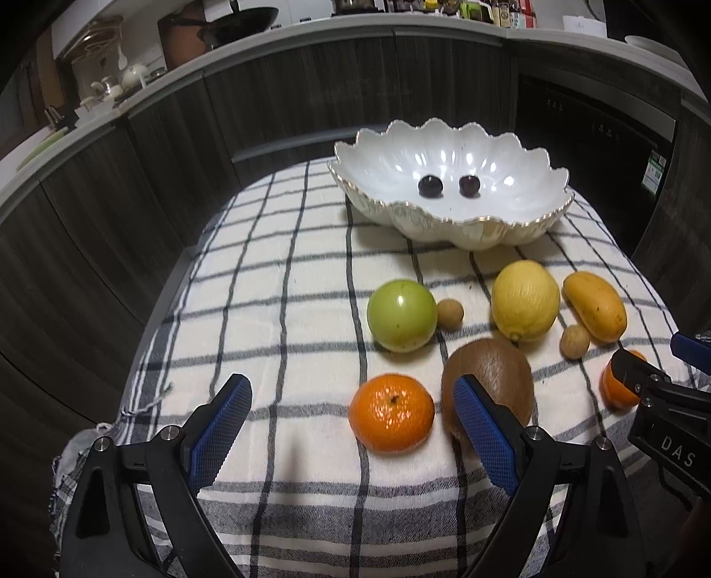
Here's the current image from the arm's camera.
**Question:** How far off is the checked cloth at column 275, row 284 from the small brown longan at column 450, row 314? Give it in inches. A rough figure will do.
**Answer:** 6 inches.

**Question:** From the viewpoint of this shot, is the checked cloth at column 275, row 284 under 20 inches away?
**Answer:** Yes.

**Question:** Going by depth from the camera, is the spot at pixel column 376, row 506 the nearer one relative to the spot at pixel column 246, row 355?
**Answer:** Yes.

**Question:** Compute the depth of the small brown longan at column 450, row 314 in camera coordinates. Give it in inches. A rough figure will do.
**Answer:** 8 inches.

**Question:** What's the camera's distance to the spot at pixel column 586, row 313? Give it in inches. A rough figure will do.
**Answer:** 7 inches.

